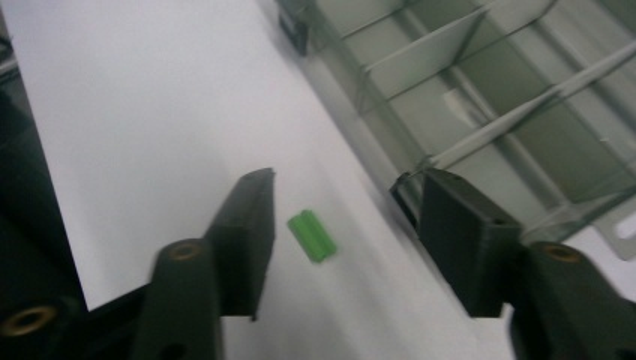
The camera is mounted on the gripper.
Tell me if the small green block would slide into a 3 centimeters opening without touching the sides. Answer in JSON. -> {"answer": true}
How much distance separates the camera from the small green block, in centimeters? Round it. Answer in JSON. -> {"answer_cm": 16}
